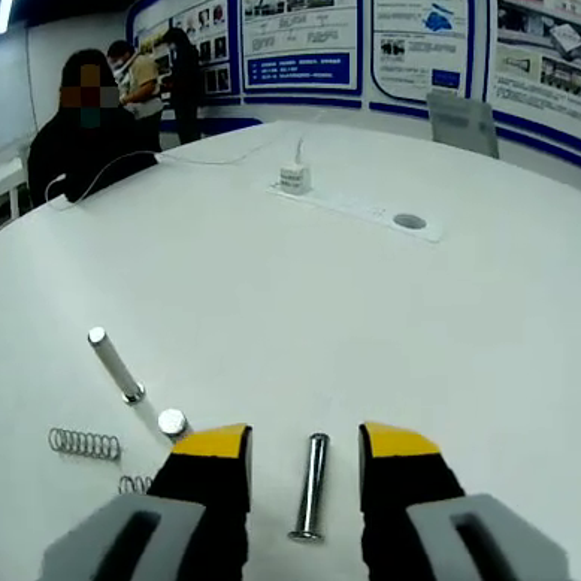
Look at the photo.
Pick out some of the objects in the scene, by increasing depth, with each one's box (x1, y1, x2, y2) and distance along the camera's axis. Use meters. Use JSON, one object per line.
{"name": "metal pin", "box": [157, 409, 188, 442], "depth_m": 0.106}
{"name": "metal pin", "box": [288, 433, 329, 542], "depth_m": 0.107}
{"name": "metal spring", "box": [118, 475, 152, 494], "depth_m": 0.124}
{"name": "metal pin", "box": [88, 327, 145, 405], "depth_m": 0.140}
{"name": "metal spring", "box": [48, 427, 121, 462], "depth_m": 0.140}
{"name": "white power strip", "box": [266, 184, 444, 243], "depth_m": 0.375}
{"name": "white power adapter", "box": [279, 137, 311, 196], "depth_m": 0.417}
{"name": "gray chair", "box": [427, 90, 499, 158], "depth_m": 1.088}

